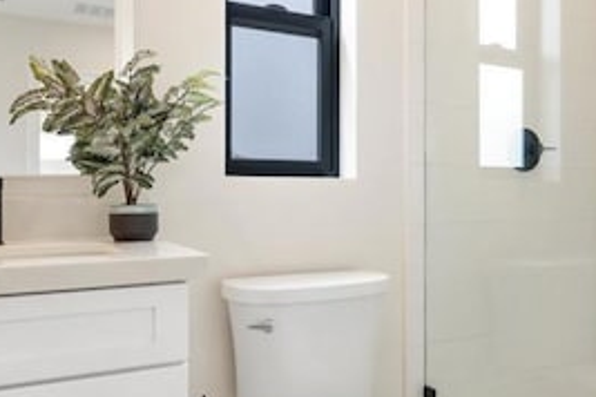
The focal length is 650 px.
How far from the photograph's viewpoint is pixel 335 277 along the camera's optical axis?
1.74 meters

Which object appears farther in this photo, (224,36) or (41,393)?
(224,36)

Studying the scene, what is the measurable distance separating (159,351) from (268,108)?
3.13 ft

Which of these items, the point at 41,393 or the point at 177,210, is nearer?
the point at 41,393

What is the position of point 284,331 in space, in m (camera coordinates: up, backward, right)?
(-0.33, -1.64, -0.02)

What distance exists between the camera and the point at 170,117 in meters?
1.57

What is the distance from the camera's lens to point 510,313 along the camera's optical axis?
78.9 inches

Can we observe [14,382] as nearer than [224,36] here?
Yes

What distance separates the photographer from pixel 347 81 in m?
1.98

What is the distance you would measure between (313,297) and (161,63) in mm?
709

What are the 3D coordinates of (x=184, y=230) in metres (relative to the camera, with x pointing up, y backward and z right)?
(-0.08, -1.74, -0.28)

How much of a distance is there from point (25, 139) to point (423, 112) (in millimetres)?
1115

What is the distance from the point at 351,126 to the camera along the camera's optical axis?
196 centimetres

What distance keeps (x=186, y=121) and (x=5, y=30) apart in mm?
454

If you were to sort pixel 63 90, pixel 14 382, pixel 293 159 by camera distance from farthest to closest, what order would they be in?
pixel 293 159 > pixel 63 90 > pixel 14 382

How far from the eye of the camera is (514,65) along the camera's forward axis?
1997mm

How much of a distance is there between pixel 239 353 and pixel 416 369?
2.13ft

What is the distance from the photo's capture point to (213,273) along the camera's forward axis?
1766 millimetres

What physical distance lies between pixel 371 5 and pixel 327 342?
1.01 meters

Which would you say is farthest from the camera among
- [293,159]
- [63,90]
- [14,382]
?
[293,159]

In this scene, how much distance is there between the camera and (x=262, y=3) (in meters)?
1.96

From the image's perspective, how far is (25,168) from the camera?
5.30 ft

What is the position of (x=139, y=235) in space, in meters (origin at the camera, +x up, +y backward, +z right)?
(-0.08, -1.53, -0.34)
